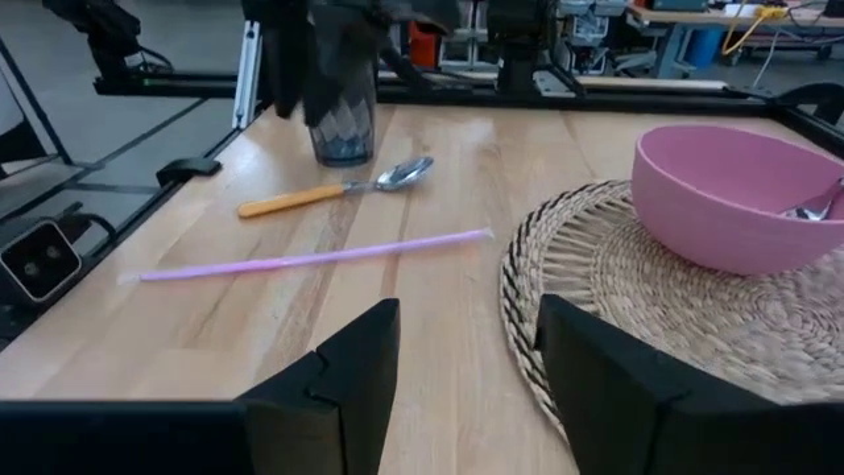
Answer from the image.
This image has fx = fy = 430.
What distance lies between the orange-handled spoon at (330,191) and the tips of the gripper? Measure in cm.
32.3 cm
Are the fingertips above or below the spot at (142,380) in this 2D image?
above
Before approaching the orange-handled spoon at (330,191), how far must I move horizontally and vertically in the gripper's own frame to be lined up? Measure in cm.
left by 10.1 cm, down by 4.5 cm
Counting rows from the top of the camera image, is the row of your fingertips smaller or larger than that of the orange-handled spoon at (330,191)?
larger
